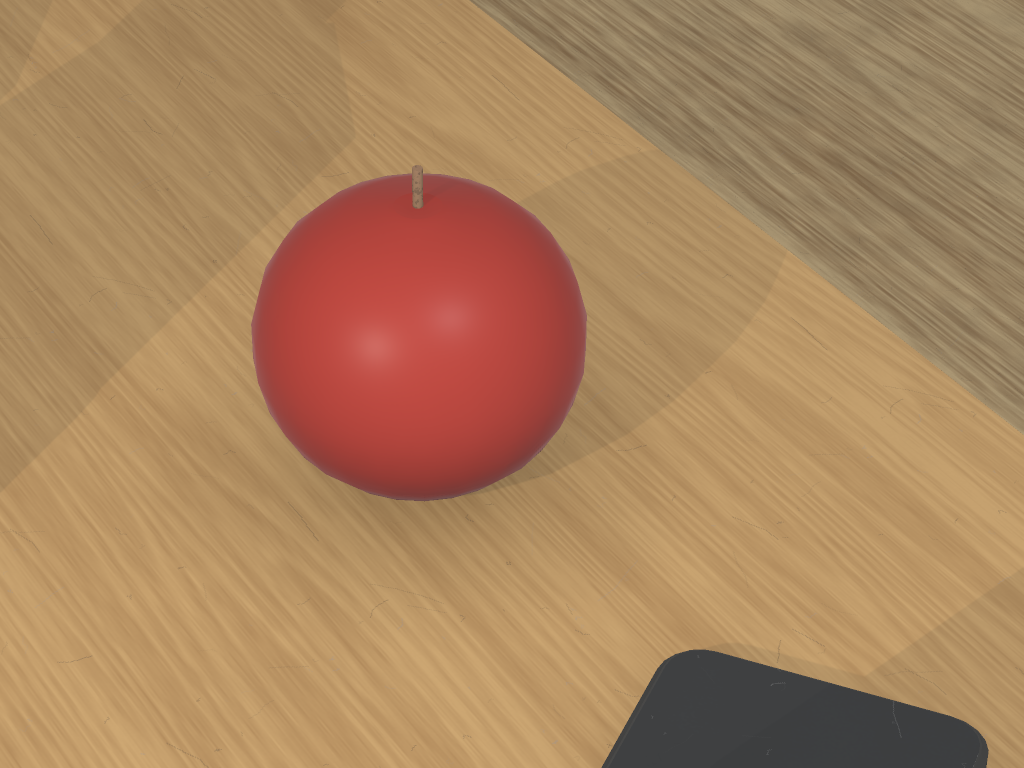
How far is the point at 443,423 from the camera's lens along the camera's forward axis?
0.640m

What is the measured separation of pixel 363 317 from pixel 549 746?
4.14 inches

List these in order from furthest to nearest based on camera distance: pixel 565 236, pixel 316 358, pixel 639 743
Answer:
pixel 565 236
pixel 316 358
pixel 639 743

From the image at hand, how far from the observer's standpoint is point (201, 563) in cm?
66.1

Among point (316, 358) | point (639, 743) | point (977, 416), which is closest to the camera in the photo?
point (639, 743)

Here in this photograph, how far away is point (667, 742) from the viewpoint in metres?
0.601

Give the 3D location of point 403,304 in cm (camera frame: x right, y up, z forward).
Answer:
(-2.4, 1.8, 63.5)

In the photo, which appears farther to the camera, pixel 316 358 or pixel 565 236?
pixel 565 236

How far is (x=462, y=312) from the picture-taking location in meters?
0.636

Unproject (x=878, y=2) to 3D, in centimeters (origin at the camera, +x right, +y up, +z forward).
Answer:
(37.1, 38.6, 285.4)

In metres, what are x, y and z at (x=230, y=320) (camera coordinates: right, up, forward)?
(-0.074, 0.017, 0.743)

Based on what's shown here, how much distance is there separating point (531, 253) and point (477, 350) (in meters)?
0.030

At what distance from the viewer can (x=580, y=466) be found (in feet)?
2.273

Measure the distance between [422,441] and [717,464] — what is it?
88 mm

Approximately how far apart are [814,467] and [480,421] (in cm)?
9.7

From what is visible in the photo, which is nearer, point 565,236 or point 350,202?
point 350,202

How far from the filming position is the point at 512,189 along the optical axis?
79.6 cm

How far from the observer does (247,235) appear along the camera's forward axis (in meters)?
0.776

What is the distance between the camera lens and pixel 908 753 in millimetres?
599

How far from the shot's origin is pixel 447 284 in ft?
2.088

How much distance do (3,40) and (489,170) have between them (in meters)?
0.167
